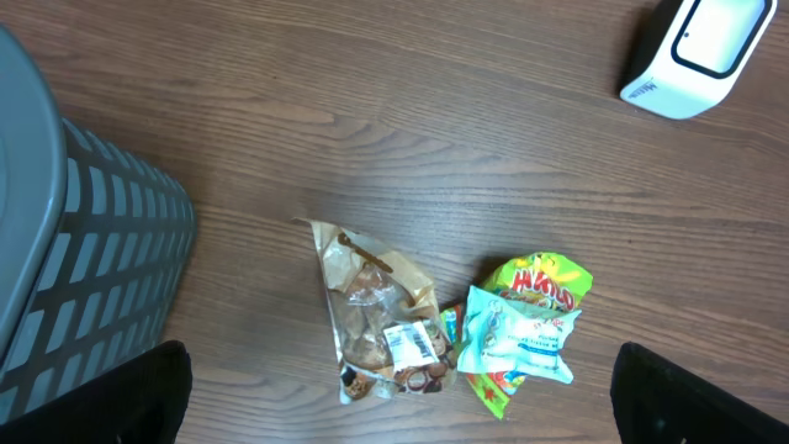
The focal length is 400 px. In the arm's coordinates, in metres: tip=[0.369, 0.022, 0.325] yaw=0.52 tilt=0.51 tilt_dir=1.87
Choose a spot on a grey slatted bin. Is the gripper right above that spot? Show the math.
Grey slatted bin: at (96, 213)
Spot straight below the gripper: (358, 268)
Error right in the image ≈ -0.143 m
Error up in the image ≈ 0.043 m
Image right, in the arm's axes = (cos(yaw), sin(yaw)) = (cos(0.52), sin(0.52)) = (0.868, 0.497)
Image up, in the arm's axes = (-sin(yaw), cos(yaw)) = (-0.497, 0.868)
Move = error right × image right + error up × image up = -0.143 × (0.868, 0.497) + 0.043 × (-0.497, 0.868) = (-0.145, -0.034) m
Goal = tip + move = (0.369, 0.022) + (-0.145, -0.034) = (0.224, -0.012) m
Distance to move = √((-0.145)² + (-0.034)²) = 0.149 m
Lined up (within 0.02 m)? 0.149 ≥ 0.02, so no
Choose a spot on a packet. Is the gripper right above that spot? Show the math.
Packet: at (392, 344)
Spot straight below the gripper: (358, 268)
Error right in the image ≈ 0.034 m
Error up in the image ≈ -0.073 m
Image right, in the arm's axes = (cos(yaw), sin(yaw)) = (cos(0.52), sin(0.52)) = (0.868, 0.497)
Image up, in the arm's axes = (-sin(yaw), cos(yaw)) = (-0.497, 0.868)
Move = error right × image right + error up × image up = 0.034 × (0.868, 0.497) + (-0.073) × (-0.497, 0.868) = (0.066, -0.046) m
Goal = tip + move = (0.369, 0.022) + (0.066, -0.046) = (0.435, -0.024) m
Distance to move = √(0.066² + (-0.046)²) = 0.080 m
Lined up (within 0.02 m)? 0.080 ≥ 0.02, so no
